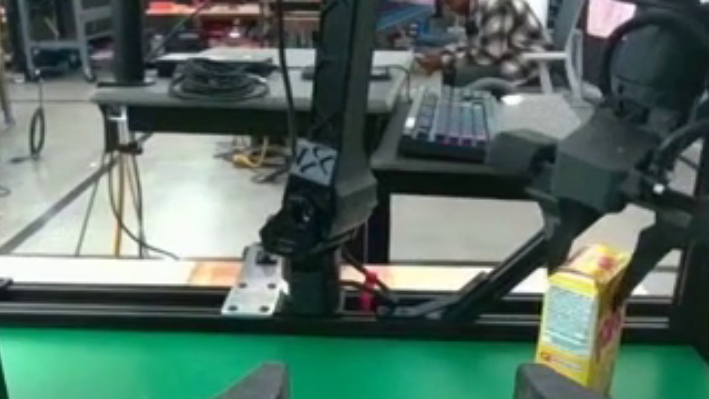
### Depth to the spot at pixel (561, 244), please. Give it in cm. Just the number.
53.3

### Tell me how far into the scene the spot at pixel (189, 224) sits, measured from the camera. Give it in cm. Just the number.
327.3

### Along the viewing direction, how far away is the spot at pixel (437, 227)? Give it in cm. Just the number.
313.6

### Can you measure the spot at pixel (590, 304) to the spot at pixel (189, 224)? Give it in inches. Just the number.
115.0

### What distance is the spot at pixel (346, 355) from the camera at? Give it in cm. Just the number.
63.3

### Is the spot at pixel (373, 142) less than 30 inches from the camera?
no

